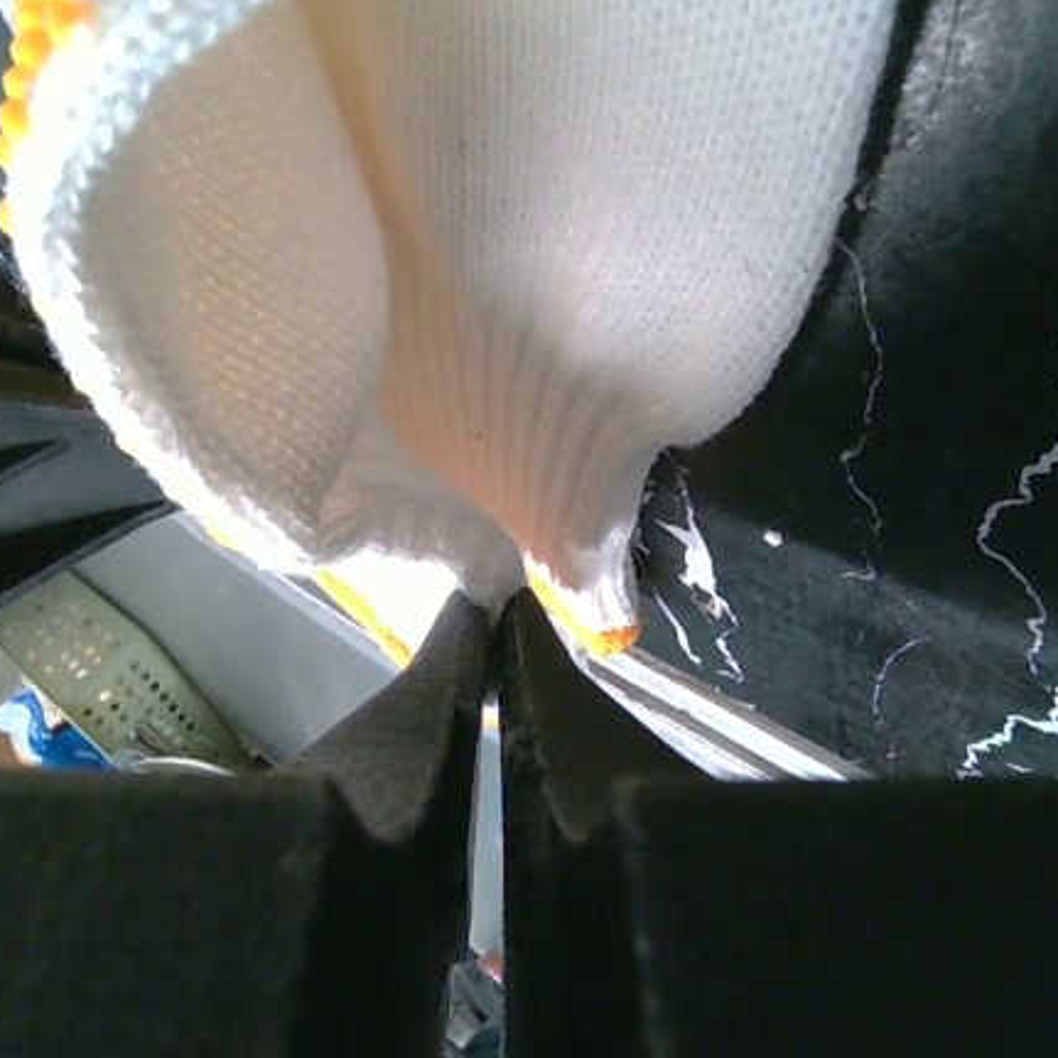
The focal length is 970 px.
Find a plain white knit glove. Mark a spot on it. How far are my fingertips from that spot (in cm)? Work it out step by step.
Where the fingertips would meet: at (498, 606), depth ≈ 14.9 cm
Plain white knit glove: at (423, 197), depth ≈ 12.2 cm
Ahead = object depth - fingertip depth = 12.2 - 14.9 = -2.7 cm
Right of the fingertips ≈ -0.9 cm
Down from the fingertips ≈ -5.5 cm
Straight-line distance = √(ahead² + right² + down²) = √((-2.7)² + (-0.9)² + (-5.5)²) = 6.2 cm
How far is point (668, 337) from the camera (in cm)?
11.8
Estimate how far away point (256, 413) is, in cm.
11.3
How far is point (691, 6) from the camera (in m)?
0.088
